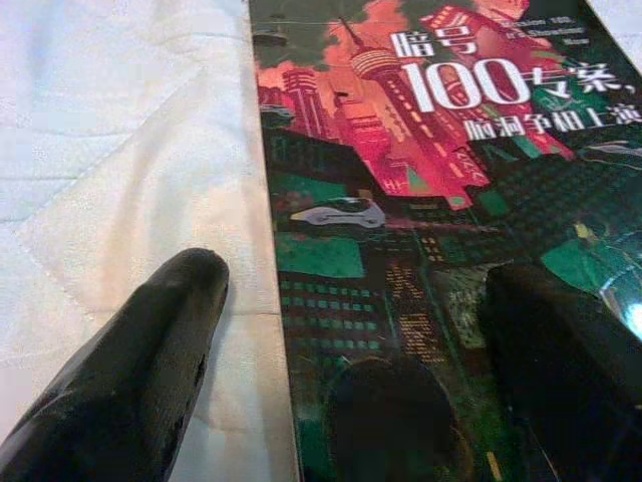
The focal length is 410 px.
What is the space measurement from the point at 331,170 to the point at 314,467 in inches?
2.98

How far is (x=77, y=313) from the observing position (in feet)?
0.333

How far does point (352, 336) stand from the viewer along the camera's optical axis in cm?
9.3

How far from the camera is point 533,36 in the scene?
0.152 metres

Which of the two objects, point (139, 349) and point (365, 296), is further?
point (365, 296)

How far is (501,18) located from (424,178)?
0.090 metres

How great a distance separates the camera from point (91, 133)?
132 millimetres

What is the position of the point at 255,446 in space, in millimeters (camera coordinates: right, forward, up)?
(-16, 90, -46)

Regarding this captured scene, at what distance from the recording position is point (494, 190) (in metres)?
0.116

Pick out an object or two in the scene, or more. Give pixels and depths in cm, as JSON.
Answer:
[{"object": "book", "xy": [400, 202], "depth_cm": 11.3}]

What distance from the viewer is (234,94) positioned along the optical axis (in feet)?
0.463

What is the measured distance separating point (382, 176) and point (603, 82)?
92 millimetres

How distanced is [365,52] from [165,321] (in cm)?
11.9

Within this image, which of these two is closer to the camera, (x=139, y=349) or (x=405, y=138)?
(x=139, y=349)

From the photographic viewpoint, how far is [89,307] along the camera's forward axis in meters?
0.102

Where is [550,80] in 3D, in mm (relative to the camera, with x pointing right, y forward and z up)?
(77, 140, 56)

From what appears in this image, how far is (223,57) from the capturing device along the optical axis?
0.151m
